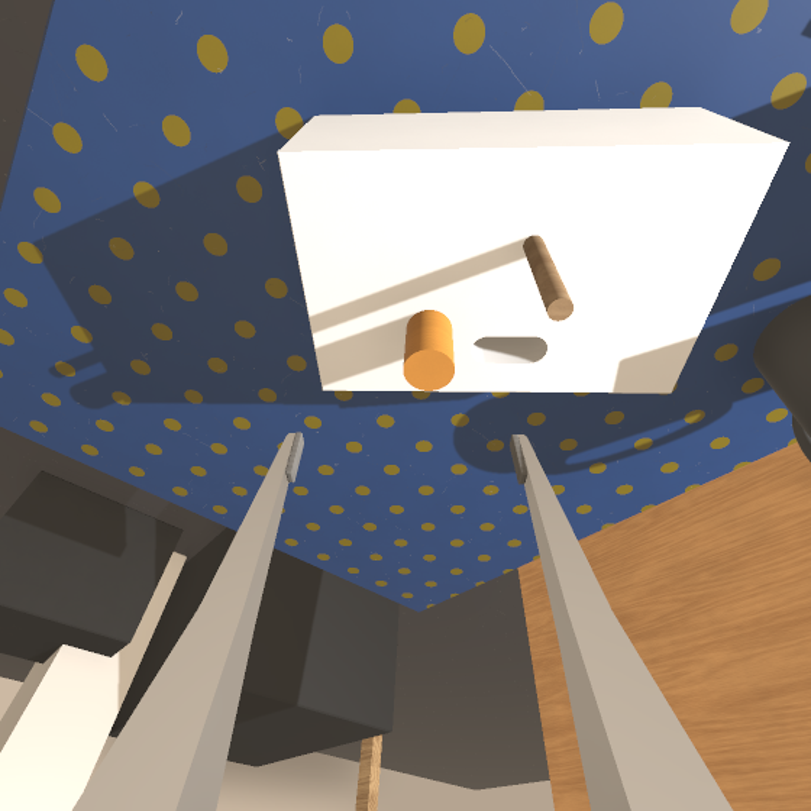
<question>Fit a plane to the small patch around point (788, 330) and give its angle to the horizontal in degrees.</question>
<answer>87°.</answer>
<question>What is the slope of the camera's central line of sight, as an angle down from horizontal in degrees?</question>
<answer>48°.</answer>
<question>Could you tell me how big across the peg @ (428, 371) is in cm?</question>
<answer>2.4cm.</answer>
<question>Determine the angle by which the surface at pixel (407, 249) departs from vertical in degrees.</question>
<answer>90°.</answer>
